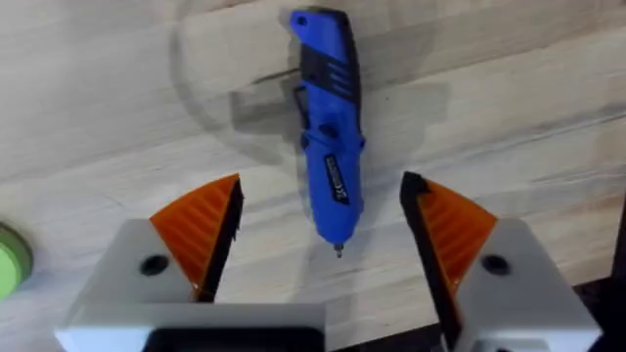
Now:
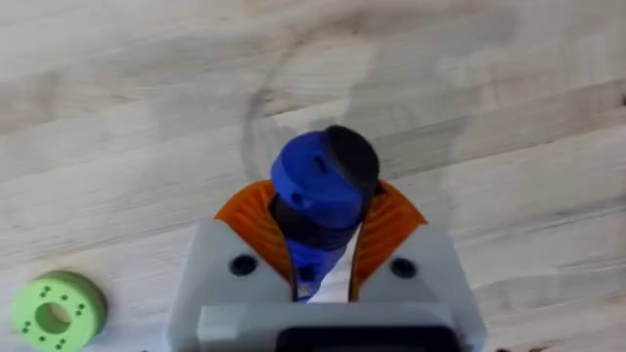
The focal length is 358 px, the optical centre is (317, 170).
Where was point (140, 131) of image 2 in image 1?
[35, 30]
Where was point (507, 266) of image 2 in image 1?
[481, 183]
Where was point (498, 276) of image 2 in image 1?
[471, 193]
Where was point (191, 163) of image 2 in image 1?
[115, 75]
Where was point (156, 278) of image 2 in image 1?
[92, 215]
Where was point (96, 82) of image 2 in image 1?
out of view
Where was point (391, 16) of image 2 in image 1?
out of view
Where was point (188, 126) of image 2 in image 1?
[104, 23]
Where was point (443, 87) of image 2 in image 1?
out of view
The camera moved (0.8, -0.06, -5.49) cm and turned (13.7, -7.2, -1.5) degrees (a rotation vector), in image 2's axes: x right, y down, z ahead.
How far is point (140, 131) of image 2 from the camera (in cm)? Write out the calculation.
Same point in image 1: (35, 30)
Lens distortion: small
With the camera's turn undone = (35, 30) rotated by (-13.7, 7.2, 1.5) degrees = (117, 123)
Shift in x = 117 − 140 = -23 px
Pixels from centre = 117 − 317 = -200 px
Depth = (focal length × move right − pixels from centre × move ahead) ÷ shift = (358 × 0.8 − (-200) × (-5.49)) ÷ (-23) = (286.4 − 1098) ÷ (-23) = -811.6 ÷ (-23) = 35.3 cm
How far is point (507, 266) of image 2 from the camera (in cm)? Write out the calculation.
Same point in image 1: (481, 183)
Lens distortion: small
With the camera's turn undone = (481, 183) rotated by (-13.7, 7.2, 1.5) degrees = (546, 281)
Shift in x = 546 − 507 = 39 px
Pixels from centre = 546 − 317 = 229 px
Depth = (focal length × move right − pixels from centre × move ahead) ÷ shift = (358 × 0.8 − 229 × (-5.49)) ÷ 39 = (286.4 − (-1257.21)) ÷ 39 = 1543.61 ÷ 39 = 39.6 cm
